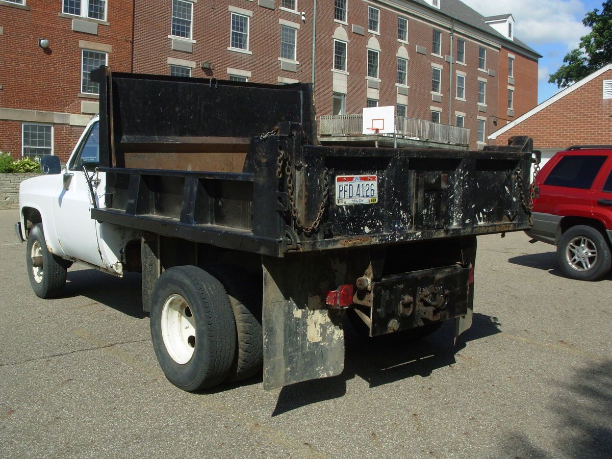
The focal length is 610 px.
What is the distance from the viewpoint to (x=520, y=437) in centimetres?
394

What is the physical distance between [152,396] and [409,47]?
4040 cm

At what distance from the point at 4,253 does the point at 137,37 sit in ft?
58.4

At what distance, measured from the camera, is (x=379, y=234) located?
4102 mm

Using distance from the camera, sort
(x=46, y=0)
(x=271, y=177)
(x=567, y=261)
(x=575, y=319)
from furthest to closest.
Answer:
(x=46, y=0), (x=567, y=261), (x=575, y=319), (x=271, y=177)

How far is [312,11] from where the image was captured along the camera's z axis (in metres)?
34.0

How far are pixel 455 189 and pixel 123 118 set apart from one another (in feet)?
11.0

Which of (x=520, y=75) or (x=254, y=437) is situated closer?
(x=254, y=437)

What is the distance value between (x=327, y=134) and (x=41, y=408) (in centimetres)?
3066

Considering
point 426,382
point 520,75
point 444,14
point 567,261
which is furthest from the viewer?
point 520,75

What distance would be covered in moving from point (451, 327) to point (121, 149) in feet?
12.9

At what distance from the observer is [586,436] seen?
398 centimetres

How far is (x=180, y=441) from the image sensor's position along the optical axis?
379 cm

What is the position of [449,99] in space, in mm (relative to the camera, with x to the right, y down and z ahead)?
(10673, -9721, 45469)

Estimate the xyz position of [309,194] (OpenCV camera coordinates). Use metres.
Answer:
(0.02, -0.22, 3.71)

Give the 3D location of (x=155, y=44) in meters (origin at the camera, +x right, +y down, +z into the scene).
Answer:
(-6.72, -8.24, 27.17)

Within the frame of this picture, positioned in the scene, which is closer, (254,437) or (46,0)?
(254,437)

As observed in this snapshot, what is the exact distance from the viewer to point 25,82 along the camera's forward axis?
23.6 m

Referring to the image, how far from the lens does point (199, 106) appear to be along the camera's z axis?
6395mm

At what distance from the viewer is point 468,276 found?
4906 mm

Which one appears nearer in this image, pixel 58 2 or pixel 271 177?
pixel 271 177

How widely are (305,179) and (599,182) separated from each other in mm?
7465

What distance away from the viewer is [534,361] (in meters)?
5.50
